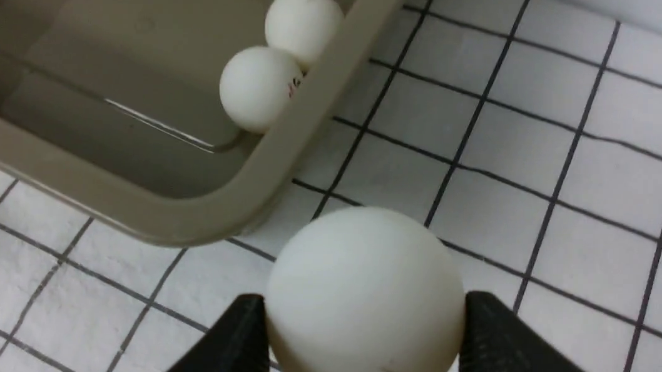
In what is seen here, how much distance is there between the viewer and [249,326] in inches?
3.92

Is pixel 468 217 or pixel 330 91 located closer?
pixel 330 91

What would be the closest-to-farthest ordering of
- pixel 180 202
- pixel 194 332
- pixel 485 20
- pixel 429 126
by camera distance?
pixel 180 202, pixel 194 332, pixel 429 126, pixel 485 20

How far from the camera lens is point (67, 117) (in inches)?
11.51

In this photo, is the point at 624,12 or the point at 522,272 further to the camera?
the point at 624,12

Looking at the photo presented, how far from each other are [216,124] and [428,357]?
208mm

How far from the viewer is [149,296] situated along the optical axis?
252 mm

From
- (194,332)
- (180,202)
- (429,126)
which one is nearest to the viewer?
(180,202)

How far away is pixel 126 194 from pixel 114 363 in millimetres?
101

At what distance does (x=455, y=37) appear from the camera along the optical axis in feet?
0.989

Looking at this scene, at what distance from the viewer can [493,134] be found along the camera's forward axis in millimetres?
274

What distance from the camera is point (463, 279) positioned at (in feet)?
0.806

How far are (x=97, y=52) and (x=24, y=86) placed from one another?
0.134 ft

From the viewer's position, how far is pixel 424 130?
279 mm

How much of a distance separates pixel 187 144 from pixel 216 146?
0.048 ft

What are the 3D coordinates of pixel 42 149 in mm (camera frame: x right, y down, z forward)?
(-91, -11, 183)

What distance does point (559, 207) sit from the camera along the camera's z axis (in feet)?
0.839

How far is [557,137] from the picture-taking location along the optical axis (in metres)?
0.271

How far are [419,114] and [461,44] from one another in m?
0.049

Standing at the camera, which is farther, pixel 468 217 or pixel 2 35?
pixel 2 35

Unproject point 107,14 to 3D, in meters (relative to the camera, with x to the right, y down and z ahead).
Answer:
(-0.124, -0.095, 0.321)

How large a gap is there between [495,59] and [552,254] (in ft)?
0.351

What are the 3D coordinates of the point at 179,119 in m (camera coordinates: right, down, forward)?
(-0.076, -0.034, 0.287)
